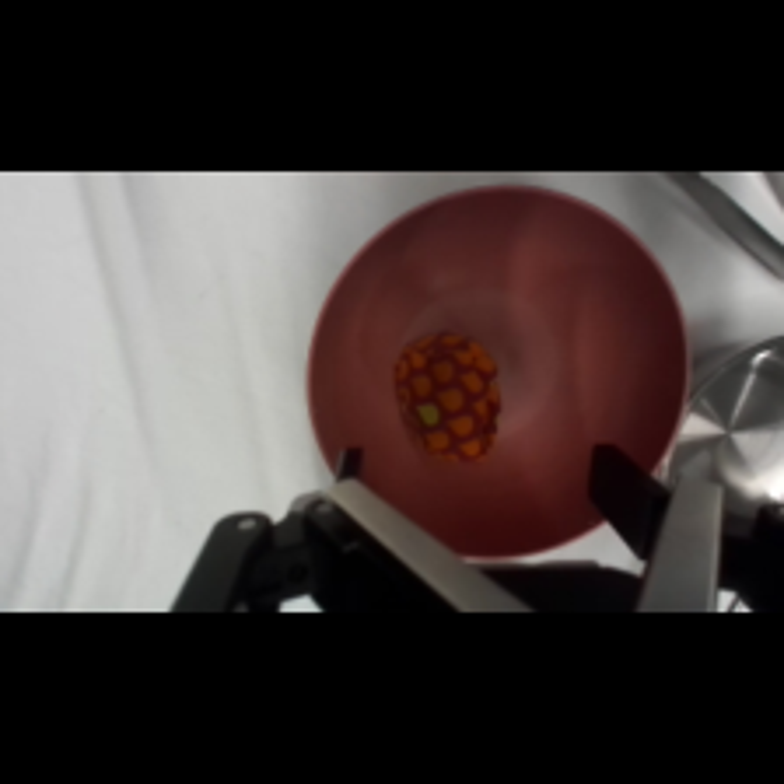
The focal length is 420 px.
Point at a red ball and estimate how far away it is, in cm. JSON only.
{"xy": [449, 397], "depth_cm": 21.6}
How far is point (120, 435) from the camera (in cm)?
26.4
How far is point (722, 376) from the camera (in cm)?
24.0
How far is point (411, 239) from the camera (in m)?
0.198
